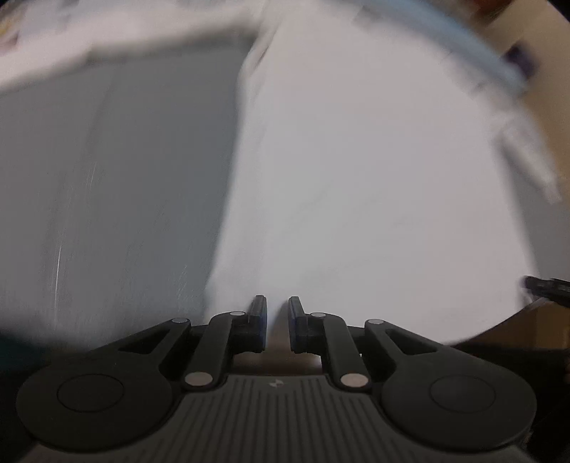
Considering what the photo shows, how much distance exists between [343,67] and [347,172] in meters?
0.166

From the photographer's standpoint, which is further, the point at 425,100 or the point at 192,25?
the point at 425,100

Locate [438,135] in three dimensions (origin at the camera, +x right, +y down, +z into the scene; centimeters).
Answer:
(20.5, -13.2, 27.9)

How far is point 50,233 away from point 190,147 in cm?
12.4

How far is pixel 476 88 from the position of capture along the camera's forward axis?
428 millimetres

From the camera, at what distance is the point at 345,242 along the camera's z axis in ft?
0.625

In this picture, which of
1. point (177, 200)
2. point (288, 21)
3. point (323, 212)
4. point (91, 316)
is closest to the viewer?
point (91, 316)

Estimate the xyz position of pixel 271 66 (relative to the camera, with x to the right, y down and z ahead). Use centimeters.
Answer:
(-0.8, -18.1, 23.7)

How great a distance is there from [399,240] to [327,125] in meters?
0.121

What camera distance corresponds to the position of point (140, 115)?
0.181 meters

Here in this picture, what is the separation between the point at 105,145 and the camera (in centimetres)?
16.5

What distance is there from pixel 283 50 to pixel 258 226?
0.225 metres

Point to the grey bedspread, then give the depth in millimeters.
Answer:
[107, 185], 157 millimeters

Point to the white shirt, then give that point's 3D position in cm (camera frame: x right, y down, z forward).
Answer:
[356, 178], at (6.5, -5.0, 21.3)

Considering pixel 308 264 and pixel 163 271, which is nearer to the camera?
pixel 163 271

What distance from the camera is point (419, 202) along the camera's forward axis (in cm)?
22.6

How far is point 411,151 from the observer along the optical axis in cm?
24.7

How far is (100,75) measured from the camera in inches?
7.17

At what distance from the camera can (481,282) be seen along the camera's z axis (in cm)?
22.1
